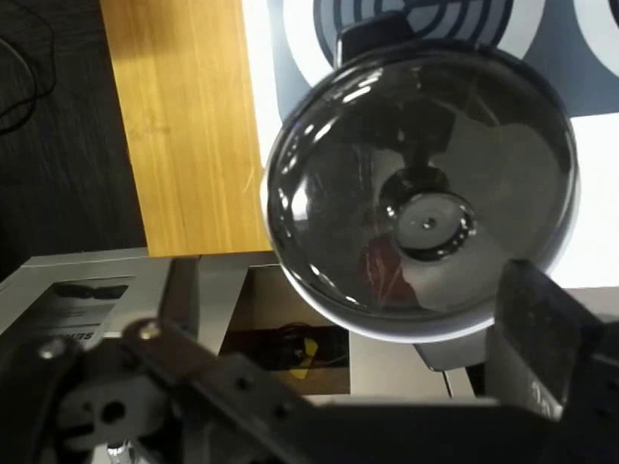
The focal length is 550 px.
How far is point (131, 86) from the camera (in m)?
0.813
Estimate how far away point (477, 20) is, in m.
0.251
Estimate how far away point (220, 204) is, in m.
0.855
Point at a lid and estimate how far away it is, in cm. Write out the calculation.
Pixel: (420, 185)
Endpoints: (309, 300), (534, 72)
Size in the image = √((534 - 309)² + (300 - 72)²) = 320 px
True size ≈ 12.1 cm
Depth = focal length · true size / size in the image = 550 · 12.1 / 320 = 20.8 cm
